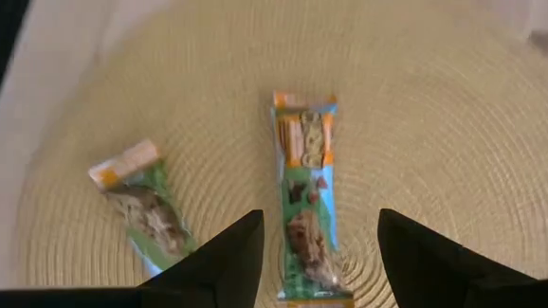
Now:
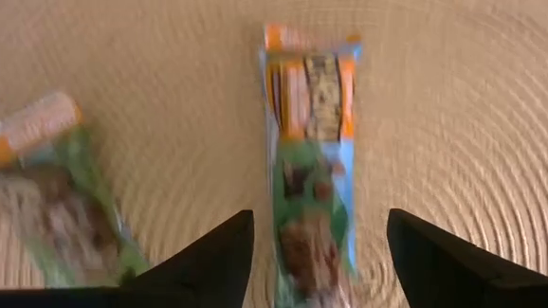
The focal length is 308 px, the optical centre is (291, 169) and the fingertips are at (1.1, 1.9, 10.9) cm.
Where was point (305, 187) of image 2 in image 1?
[302, 196]
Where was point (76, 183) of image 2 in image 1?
[160, 197]
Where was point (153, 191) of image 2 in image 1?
[202, 201]
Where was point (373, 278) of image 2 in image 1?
[349, 255]
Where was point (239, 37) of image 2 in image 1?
[257, 100]
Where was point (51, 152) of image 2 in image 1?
[144, 178]
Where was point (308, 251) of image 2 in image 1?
[305, 237]
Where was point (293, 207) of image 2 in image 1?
[295, 209]
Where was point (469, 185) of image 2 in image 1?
[416, 193]
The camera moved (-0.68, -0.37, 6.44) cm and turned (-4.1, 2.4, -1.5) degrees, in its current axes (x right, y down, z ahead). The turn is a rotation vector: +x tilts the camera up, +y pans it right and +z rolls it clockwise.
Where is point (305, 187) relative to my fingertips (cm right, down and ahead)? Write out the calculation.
Match in image 1: (302, 196)
Lens distortion: small
Without the rotation = (302, 196) rotated by (4.1, -2.4, 1.5) degrees = (289, 174)
Parallax in x = 289 − 305 = -16 px
Pixels from centre = 289 − 291 = -2 px
Depth = (focal length × move right − pixels from centre × move ahead) / parallax = (308 × (-0.68) − (-2) × 6.44) / (-16) = (-209.44 − (-12.88)) / (-16) = -196.56 / (-16) = 12.3 cm
Right of the camera = (x − centre x) × depth / focal length = (305 − 291) × 12.3 / 308 = 0.6 cm
Down from the camera = (y − centre y) × depth / focal length = (187 − 169) × 12.3 / 308 = 0.7 cm
Offset = (right, down, depth) − fingertips = (0.6, 0.7, 12.3) − (1.1, 1.9, 10.9) = (-0.5, -1.2, 1.4) cm
Between the fingers? no
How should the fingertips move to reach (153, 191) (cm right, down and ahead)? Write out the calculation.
Match in image 1: (202, 201)
Lens distortion: small
Without the rotation = (202, 201) rotated by (4.1, -2.4, 1.5) degrees = (188, 177)
Parallax in x = 188 − 153 = 35 px
Pixels from centre = 188 − 291 = -103 px
Depth = (focal length × move right − pixels from centre × move ahead) / parallax = (308 × (-0.68) − (-103) × 6.44) / 35 = (-209.44 − (-663.32)) / 35 = 453.88 / 35 = 13.0 cm
Right of the camera = (x − centre x) × depth / focal length = (153 − 291) × 13.0 / 308 = -5.8 cm
Down from the camera = (y − centre y) × depth / focal length = (191 − 169) × 13.0 / 308 = 0.9 cm
Offset = (right, down, depth) − fingertips = (-5.8, 0.9, 13.0) − (1.1, 1.9, 10.9) = (-6.9, -1.0, 2.1) cm
Between the fingers? no
